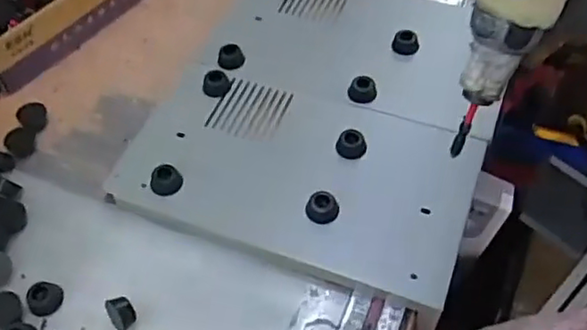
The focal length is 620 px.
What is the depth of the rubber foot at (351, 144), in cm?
50.5
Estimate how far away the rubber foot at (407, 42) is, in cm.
57.4
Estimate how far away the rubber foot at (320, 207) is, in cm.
47.4
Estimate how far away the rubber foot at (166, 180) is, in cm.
48.9
